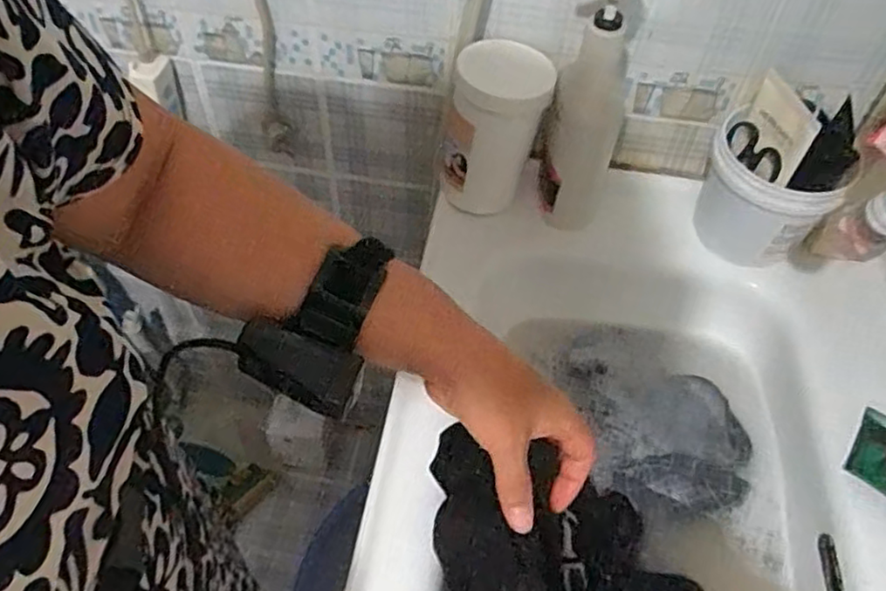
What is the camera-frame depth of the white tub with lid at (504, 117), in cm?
66.8
